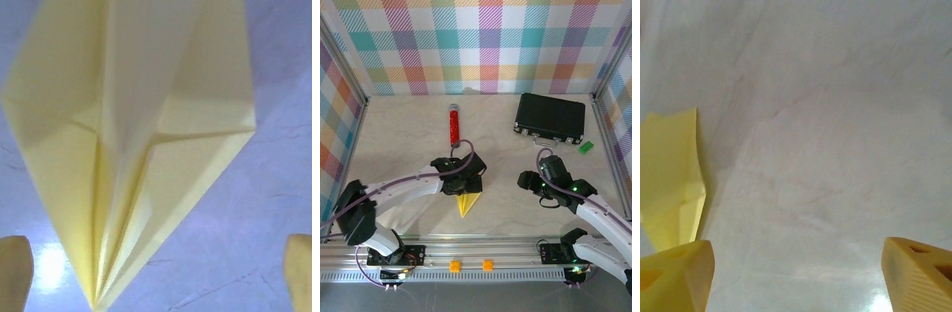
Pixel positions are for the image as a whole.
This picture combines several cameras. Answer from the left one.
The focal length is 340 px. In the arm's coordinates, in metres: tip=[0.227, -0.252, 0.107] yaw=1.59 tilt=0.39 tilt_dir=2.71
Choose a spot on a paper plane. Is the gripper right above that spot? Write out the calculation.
Paper plane: pixel (133, 134)
Spot straight below the gripper: (128, 180)
Error right in the picture ≈ 0.003 m
Error up in the picture ≈ 0.023 m
Picture right, in the arm's axes = (cos(yaw), sin(yaw)) = (cos(1.59), sin(1.59)) = (-0.019, 1.000)
Picture up, in the arm's axes = (-sin(yaw), cos(yaw)) = (-1.000, -0.019)
Move = error right × picture right + error up × picture up = 0.003 × (-0.019, 1.000) + 0.023 × (-1.000, -0.019) = (-0.023, 0.003) m
New position = tip + move = (0.227, -0.252) + (-0.023, 0.003) = (0.204, -0.249) m
Length of the move = √((-0.023)² + 0.003²) = 0.023 m
Lined up (within 0.02 m)? 0.023 ≥ 0.02, so no
